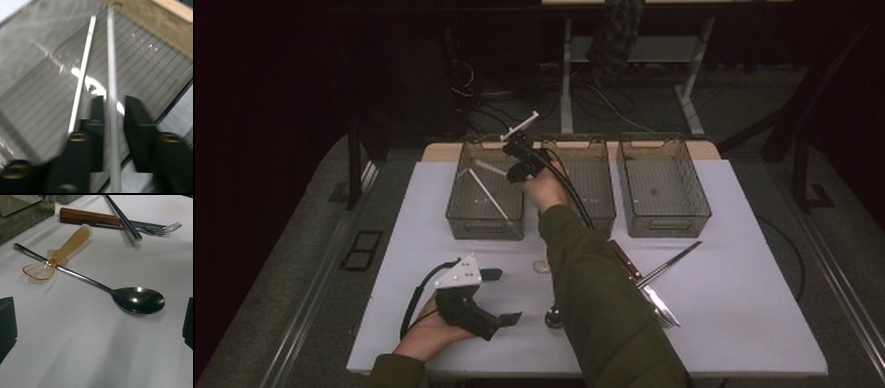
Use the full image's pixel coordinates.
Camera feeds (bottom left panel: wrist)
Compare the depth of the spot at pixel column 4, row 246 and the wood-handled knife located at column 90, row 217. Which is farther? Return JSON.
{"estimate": "wood-handled knife located at column 90, row 217"}
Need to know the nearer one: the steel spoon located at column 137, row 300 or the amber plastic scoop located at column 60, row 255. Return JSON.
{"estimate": "steel spoon"}
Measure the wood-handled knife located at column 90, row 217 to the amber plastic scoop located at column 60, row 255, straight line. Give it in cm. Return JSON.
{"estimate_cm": 11.6}
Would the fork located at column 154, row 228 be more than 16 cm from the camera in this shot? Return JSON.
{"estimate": true}
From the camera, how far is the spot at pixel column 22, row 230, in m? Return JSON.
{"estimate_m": 0.232}
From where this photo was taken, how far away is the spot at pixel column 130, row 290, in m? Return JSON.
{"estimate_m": 0.185}
